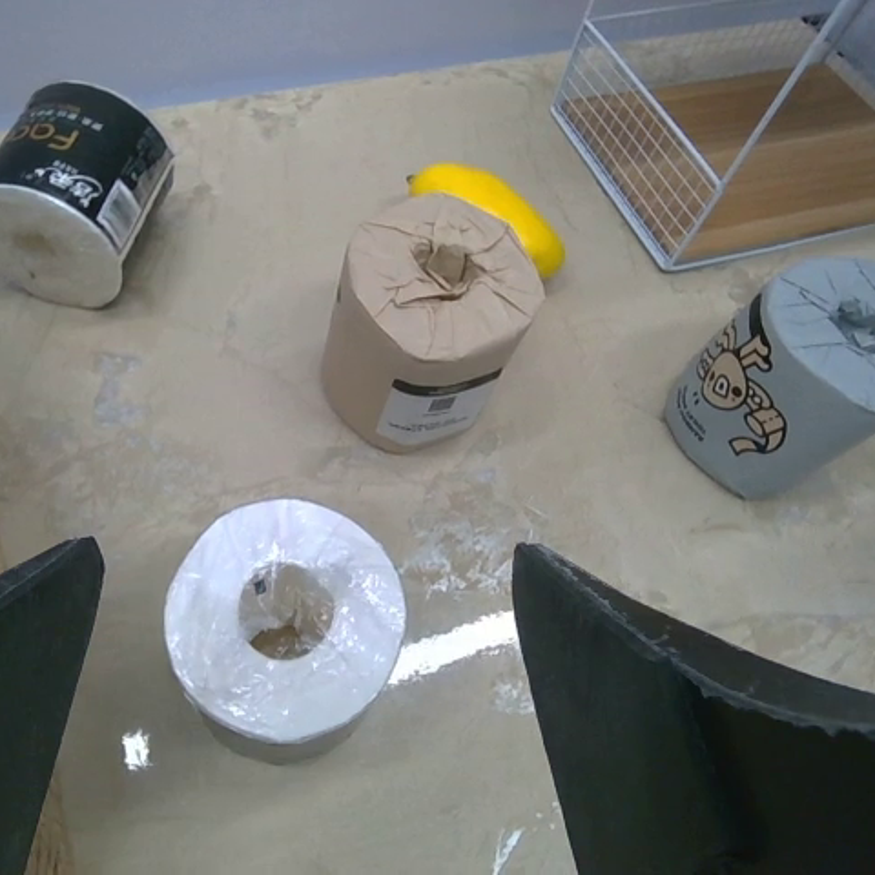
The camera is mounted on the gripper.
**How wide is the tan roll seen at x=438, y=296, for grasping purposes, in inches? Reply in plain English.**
Close to 3.9 inches.

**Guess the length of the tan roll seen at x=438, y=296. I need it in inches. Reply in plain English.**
I'd guess 5.7 inches.

